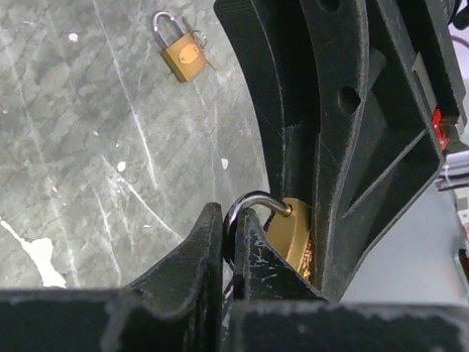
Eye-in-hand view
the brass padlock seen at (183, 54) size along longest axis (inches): 2.5
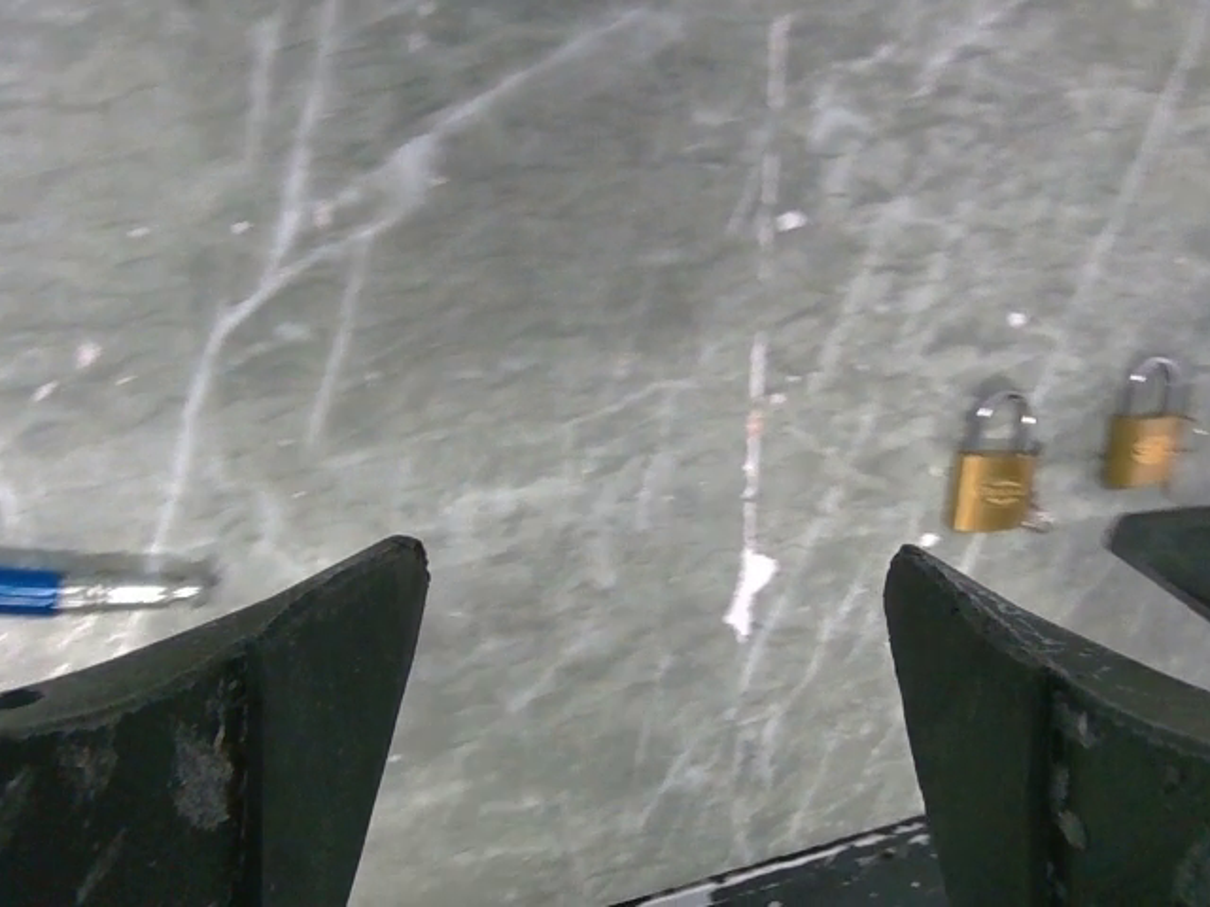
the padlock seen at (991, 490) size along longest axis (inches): 2.2
